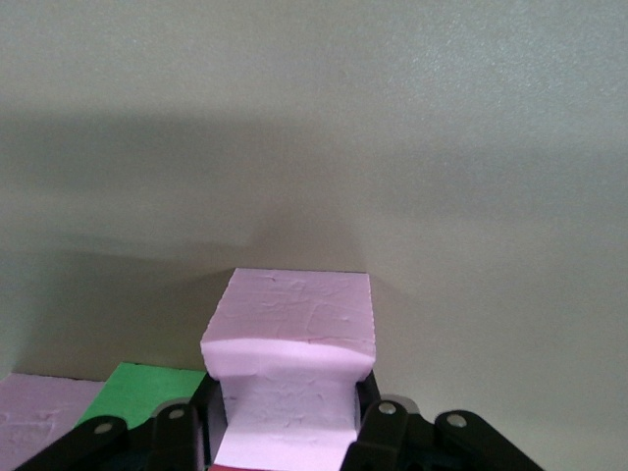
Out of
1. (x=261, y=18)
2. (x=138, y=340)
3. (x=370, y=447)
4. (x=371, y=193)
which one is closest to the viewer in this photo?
(x=370, y=447)

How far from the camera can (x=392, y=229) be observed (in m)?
0.17

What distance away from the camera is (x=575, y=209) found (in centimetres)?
16.9

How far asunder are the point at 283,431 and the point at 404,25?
0.529 feet

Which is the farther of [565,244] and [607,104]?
[565,244]

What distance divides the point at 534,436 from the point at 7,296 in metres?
0.29

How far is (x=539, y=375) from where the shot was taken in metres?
0.20

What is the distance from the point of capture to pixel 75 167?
0.17 m

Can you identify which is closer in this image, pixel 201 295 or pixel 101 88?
pixel 101 88

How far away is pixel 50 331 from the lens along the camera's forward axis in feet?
0.64

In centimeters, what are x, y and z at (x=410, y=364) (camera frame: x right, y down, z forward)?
(4.9, 6.7, 19.8)

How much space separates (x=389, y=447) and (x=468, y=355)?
0.398 ft

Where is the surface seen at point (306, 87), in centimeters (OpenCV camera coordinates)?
(-0.4, -6.1, 15.4)

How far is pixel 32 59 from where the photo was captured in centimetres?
15.3

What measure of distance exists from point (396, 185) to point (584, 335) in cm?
12.5

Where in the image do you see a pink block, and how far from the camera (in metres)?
[292, 334], 0.129 metres

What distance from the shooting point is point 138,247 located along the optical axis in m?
0.18

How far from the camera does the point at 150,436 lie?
0.11 meters
